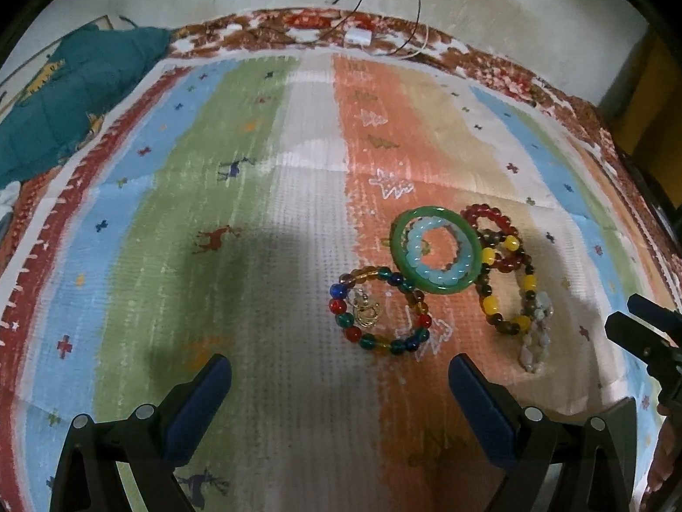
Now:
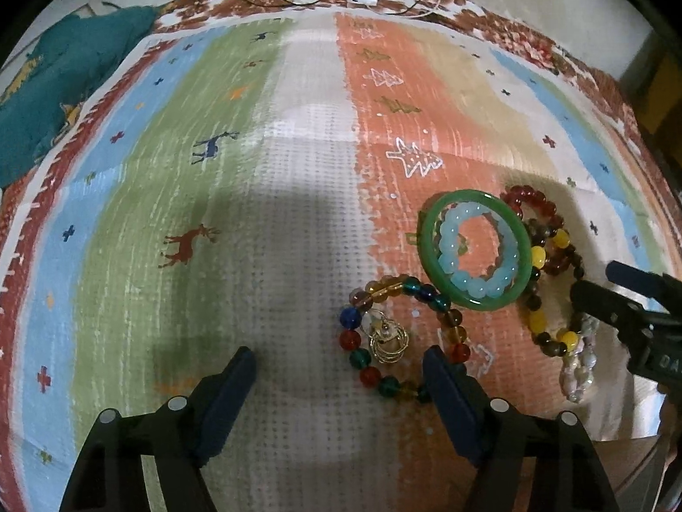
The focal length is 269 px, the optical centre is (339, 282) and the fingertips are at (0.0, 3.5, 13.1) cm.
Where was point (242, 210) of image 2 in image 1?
[261, 216]
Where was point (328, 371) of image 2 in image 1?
[322, 330]
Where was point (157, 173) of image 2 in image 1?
[187, 185]
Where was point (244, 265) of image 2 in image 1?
[262, 254]
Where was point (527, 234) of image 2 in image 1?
[479, 240]
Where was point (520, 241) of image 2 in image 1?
[474, 245]
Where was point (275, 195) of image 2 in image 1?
[285, 208]
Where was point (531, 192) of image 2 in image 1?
[488, 209]
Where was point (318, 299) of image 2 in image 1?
[315, 280]
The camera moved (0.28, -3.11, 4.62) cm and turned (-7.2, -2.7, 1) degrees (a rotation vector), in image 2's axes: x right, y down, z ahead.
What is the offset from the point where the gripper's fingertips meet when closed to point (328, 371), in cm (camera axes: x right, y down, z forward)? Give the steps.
Same point in image 1: (322, 330)
Lens distortion: small
Corrected for the turn = (322, 330) rotated by (7.2, 2.7, -1) degrees = (335, 296)
Disparity in y = 296 - 371 = -75 px
Pixels from centre = 296 - 282 = 14 px
Depth = (focal length * move down - pixels from centre * move ahead) / disparity = (269 * (-3.11) - 14 * 4.62) / (-75) = (-836.59 - 64.68) / (-75) = -901.27 / (-75) = 12.0 cm
Right of the camera = (x - centre x) * depth / focal length = (328 - 339) * 12.0 / 269 = -0.5 cm
Down from the camera = (y - centre y) * depth / focal length = (371 - 282) * 12.0 / 269 = 4.0 cm
From the fingertips = (right, down, depth) - fingertips = (-0.5, 4.0, 12.0) - (0.0, 3.5, 13.1) = (-0.5, 0.5, -1.1) cm
Between the fingers? yes
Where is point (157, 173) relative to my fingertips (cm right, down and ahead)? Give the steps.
Same point in image 1: (187, 185)
Lens distortion: too large to triangulate
Depth by eye ≈ 14.9 cm
Right of the camera ≈ -13.1 cm
Down from the camera ≈ -7.9 cm
From the fingertips = (right, down, depth) - fingertips = (-13.1, -7.9, 14.9) - (0.0, 3.5, 13.1) = (-13.1, -11.4, 1.8) cm
Between the fingers? no
